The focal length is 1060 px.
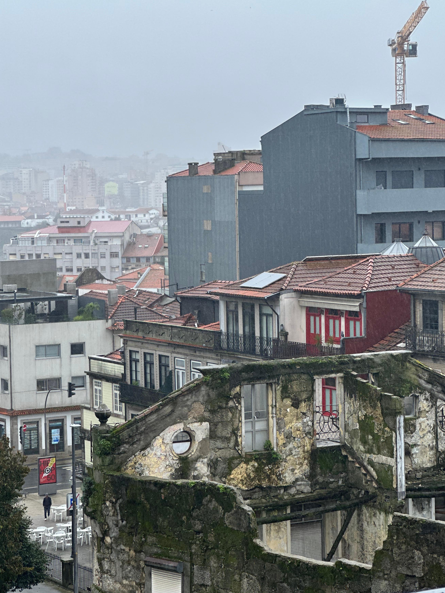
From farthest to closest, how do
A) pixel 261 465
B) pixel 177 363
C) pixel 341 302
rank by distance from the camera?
pixel 177 363 → pixel 341 302 → pixel 261 465

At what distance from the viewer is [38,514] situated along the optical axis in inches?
2563

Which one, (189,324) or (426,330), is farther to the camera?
(189,324)

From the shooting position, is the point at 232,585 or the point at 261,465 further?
the point at 261,465

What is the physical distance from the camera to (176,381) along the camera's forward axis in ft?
201

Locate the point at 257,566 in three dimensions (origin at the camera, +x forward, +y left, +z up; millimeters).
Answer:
(19115, -625, -4856)

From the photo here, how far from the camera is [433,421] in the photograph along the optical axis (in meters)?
24.6

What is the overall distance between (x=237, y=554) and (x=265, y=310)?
35.7 metres

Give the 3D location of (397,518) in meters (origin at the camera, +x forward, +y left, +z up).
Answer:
(17.86, -2.94, -3.72)

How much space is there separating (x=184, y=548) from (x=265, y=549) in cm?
190

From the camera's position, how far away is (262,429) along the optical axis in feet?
76.9

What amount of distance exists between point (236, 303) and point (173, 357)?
646 centimetres

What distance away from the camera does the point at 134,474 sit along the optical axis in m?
21.4

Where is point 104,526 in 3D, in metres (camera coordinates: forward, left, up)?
(21.50, 2.38, -4.65)

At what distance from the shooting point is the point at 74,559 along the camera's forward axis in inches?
1651

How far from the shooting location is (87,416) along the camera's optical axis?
71.4 meters

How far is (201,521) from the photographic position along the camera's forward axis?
19872 mm

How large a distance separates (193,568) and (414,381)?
24.4 feet

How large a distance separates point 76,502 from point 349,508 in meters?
38.2

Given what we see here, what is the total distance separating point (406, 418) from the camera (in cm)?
2408

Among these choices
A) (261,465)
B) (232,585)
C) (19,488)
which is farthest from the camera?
(19,488)

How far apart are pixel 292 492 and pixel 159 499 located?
438 centimetres

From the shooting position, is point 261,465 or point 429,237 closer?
point 261,465
